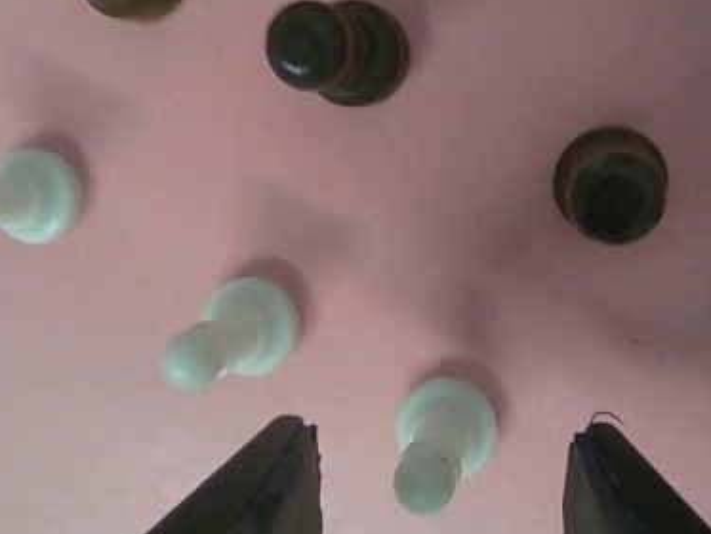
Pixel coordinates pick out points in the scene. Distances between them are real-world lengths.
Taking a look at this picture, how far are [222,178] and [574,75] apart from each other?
0.058 m

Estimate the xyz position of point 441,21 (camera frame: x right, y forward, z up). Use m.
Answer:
(0.013, 0.108, 0.036)

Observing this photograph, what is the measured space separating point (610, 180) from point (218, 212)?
2.65 inches

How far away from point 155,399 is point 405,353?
46 mm

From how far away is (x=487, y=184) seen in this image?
11.1cm

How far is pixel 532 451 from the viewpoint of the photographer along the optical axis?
0.118 m

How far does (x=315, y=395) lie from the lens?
0.127m

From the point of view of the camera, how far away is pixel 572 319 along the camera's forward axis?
4.39 inches

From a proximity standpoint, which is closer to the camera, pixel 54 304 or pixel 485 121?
pixel 485 121

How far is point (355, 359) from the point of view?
123mm

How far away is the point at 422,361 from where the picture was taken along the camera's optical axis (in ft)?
0.394

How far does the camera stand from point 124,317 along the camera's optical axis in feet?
0.441

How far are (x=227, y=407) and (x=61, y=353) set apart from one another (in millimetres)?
32

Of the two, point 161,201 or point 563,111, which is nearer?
point 563,111

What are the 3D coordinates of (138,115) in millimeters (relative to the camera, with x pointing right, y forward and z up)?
(-35, 126, 25)

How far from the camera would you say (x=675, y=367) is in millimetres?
109

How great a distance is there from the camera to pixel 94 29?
0.410 ft

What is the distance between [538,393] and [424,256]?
1.09 inches

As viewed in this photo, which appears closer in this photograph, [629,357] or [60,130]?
[629,357]

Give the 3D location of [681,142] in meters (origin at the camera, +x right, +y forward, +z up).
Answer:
(0.047, 0.102, 0.018)

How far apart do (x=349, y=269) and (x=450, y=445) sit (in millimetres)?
31
